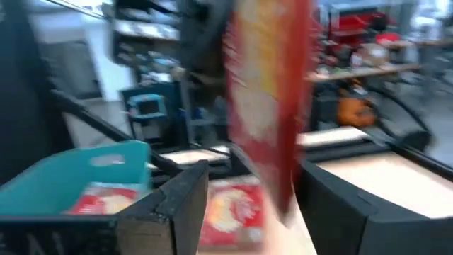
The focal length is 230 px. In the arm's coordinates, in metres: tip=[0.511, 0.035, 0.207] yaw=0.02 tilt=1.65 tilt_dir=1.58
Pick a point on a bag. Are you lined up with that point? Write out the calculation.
Bag: pixel (269, 106)
Spot straight below the gripper: (250, 171)
Gap right in the image ≈ 0.010 m
Gap up in the image ≈ -0.007 m, ignoring height (the point only appears above the landing spot because of the viewpoint)
Image right, in the arm's axes = (cos(yaw), sin(yaw)) = (cos(0.02), sin(0.02)) = (1.000, 0.020)
Image up, in the arm's axes = (-sin(yaw), cos(yaw)) = (-0.020, 1.000)
Move = gap right × image right + gap up × image up = 0.010 × (1.000, 0.020) + (-0.007) × (-0.020, 1.000) = (0.010, -0.007) m
Target = tip + move = (0.511, 0.035) + (0.010, -0.007) = (0.521, 0.028) m
Distance to move = √(0.010² + (-0.007)²) = 0.012 m
Lined up (within 0.02 m)? 0.012 < 0.02, so yes
